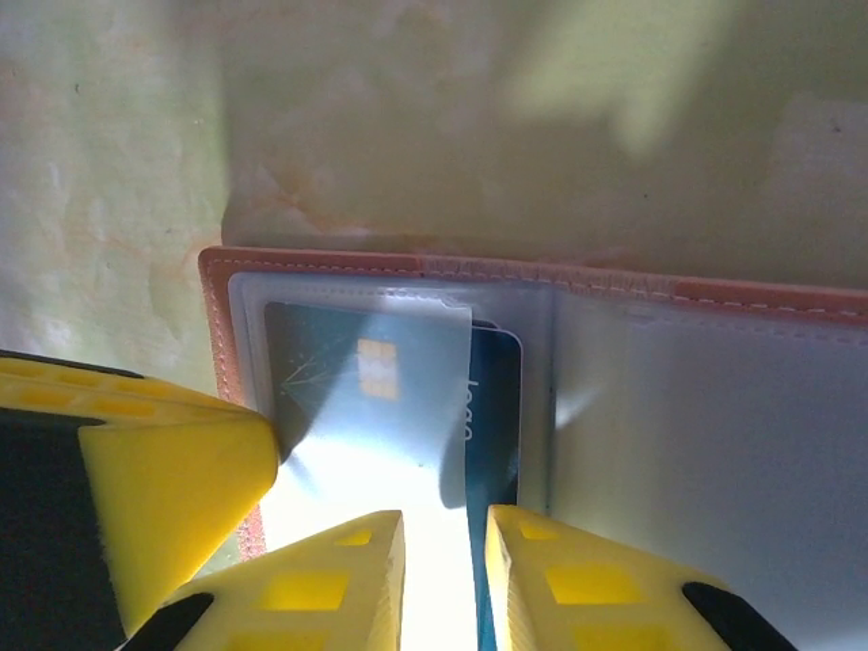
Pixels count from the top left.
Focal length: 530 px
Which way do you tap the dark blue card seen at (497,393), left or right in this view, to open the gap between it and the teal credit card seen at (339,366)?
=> Right.
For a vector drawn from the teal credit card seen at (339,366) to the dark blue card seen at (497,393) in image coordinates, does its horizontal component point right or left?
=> Right.
